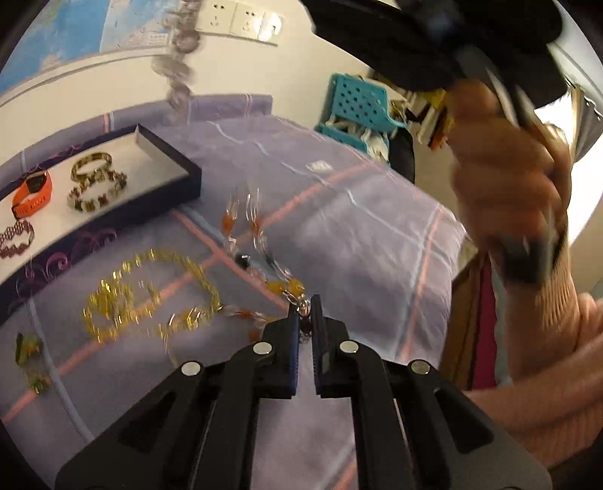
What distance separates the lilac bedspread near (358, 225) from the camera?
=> About 246 millimeters
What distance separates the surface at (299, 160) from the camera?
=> About 329 millimeters
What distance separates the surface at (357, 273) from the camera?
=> About 195 millimeters
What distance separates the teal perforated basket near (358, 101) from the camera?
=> About 708 millimeters
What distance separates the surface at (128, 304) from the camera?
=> About 117 millimeters
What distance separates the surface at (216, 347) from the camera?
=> About 120 millimeters
